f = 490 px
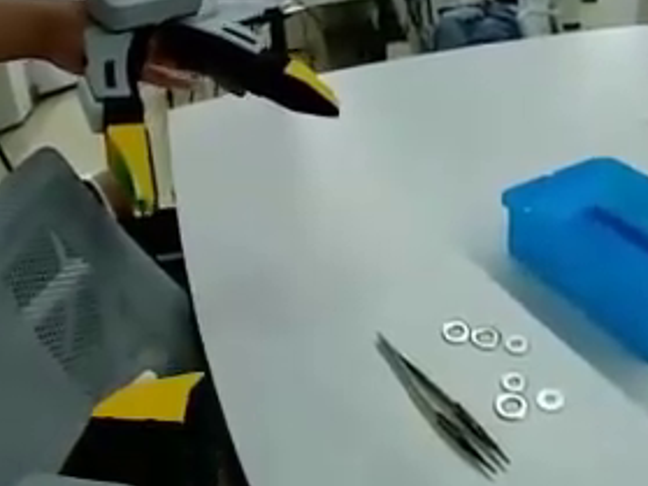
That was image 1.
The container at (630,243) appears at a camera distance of 33.8 centimeters.
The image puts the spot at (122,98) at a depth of 29.2 centimeters.
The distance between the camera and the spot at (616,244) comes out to 34.0 centimeters.
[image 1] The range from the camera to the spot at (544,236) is 31.1 centimeters.
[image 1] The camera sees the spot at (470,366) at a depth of 28.6 centimeters.
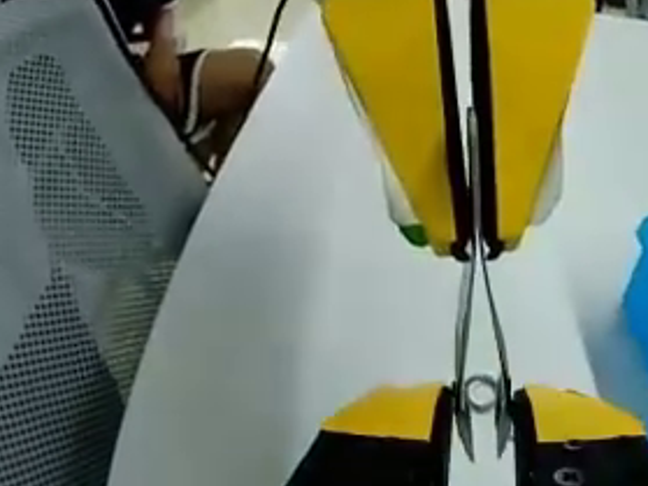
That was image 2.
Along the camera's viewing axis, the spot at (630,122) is 35.8 centimeters out.
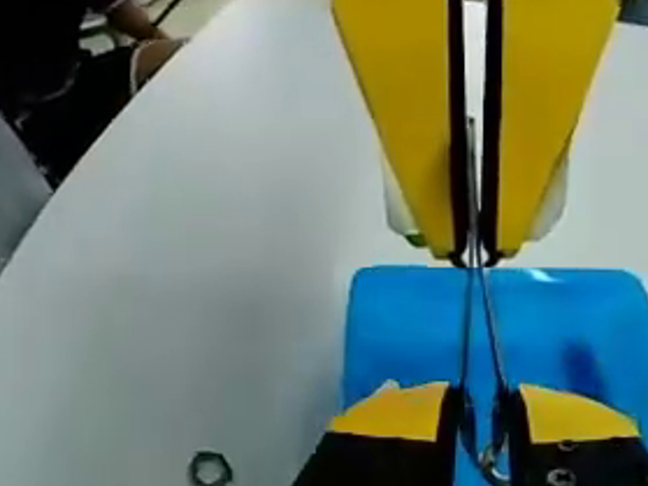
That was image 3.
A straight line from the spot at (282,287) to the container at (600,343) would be 16.1 centimeters long.
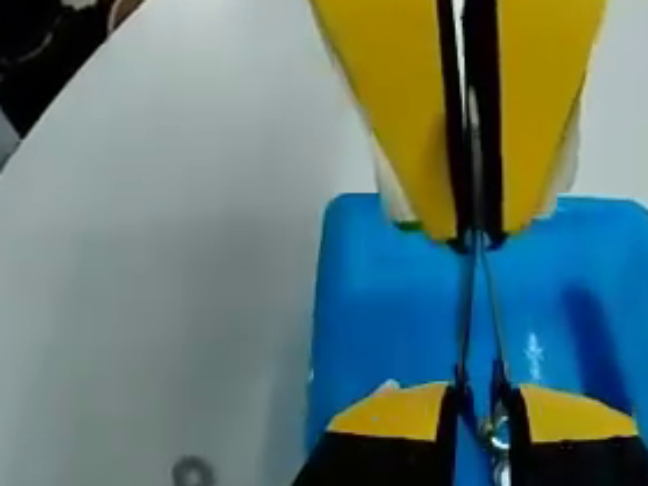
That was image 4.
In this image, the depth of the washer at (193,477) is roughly 16.1 centimeters.
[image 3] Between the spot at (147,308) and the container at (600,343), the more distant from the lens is the spot at (147,308).
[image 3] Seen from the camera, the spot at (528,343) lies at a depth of 21.0 centimeters.
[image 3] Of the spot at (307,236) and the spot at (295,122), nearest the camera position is the spot at (307,236).
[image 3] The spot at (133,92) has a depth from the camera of 87.7 centimeters.
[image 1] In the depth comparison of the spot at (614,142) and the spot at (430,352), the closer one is the spot at (430,352).
